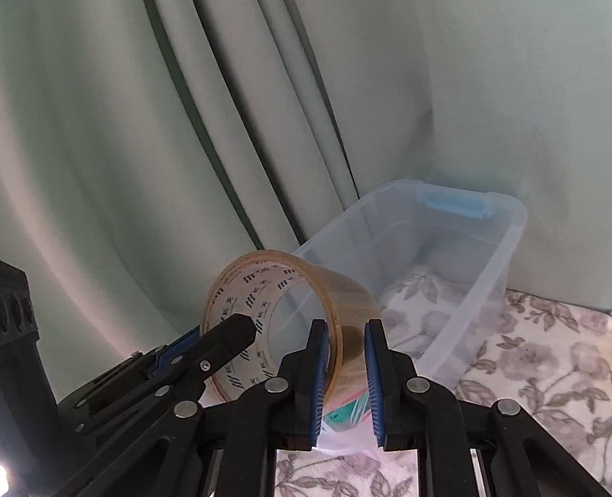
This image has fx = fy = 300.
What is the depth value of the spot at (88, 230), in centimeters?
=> 22.9 centimeters
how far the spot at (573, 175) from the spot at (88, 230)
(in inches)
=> 18.0 inches
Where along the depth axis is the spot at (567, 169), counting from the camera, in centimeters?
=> 18.9 centimeters
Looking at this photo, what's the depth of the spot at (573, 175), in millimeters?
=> 186 millimeters
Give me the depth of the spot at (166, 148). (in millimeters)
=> 269 millimeters
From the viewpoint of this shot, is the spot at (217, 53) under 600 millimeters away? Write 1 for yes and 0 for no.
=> 1
